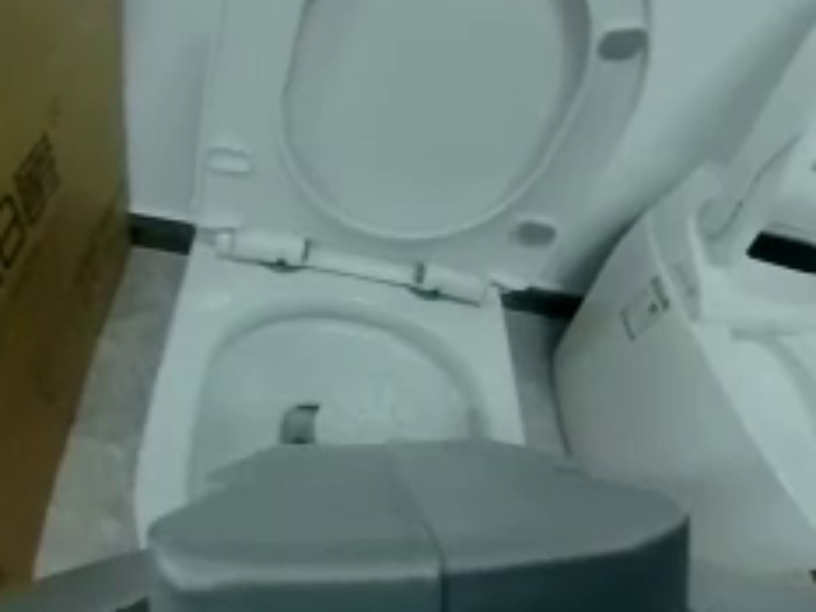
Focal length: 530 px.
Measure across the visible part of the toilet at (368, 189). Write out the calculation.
Actual span ≈ 35.6 cm
Endpoints: (200, 159), (572, 227)
Span in the image = √((572 - 200)² + (227 - 159)²) = 378 px
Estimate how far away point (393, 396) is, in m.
0.624
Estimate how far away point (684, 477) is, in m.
0.712
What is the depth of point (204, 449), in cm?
44.6
